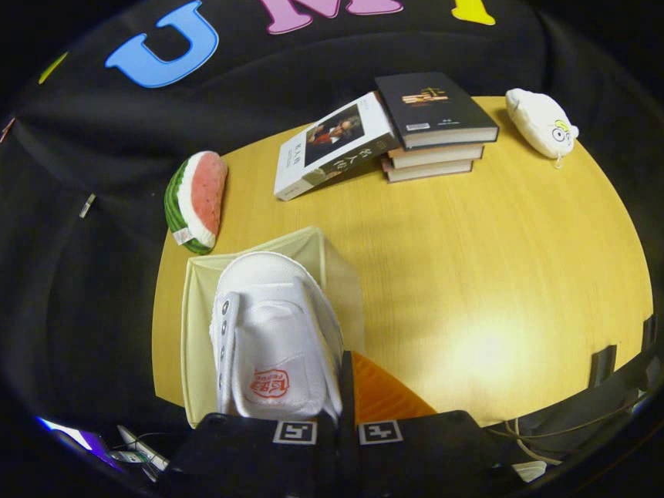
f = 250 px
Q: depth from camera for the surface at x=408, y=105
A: 364 mm.
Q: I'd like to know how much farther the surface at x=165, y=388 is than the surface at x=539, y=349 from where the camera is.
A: 194 mm.
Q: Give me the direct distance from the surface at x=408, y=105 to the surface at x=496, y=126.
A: 158 mm.
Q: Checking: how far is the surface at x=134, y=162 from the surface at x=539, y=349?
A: 1155 mm.
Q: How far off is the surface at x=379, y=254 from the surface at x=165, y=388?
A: 649 mm.
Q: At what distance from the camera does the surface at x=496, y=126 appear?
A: 293 mm.
